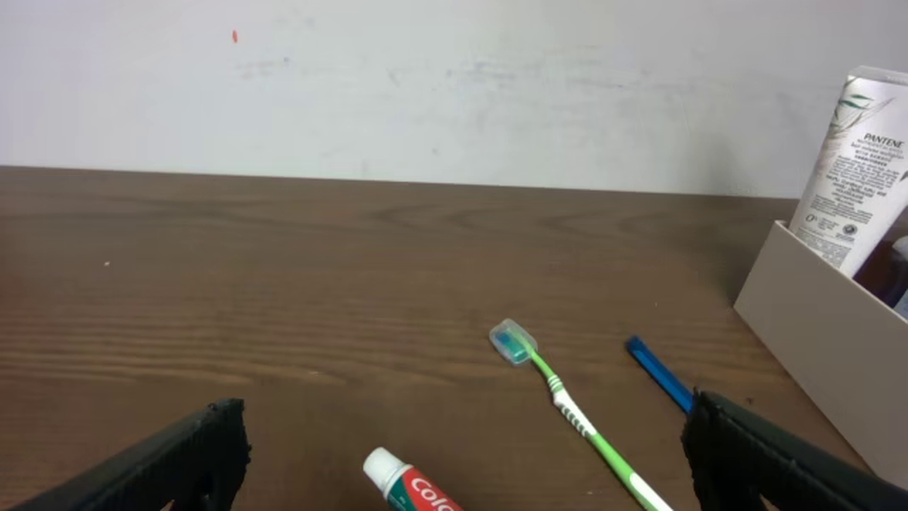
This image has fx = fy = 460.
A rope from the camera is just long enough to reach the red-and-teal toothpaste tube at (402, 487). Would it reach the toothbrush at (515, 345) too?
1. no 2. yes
1. no
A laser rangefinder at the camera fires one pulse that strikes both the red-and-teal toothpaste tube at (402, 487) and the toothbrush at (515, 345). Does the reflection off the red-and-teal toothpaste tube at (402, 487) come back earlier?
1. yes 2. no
1. yes
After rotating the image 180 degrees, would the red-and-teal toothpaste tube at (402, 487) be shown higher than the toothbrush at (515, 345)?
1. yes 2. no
1. yes
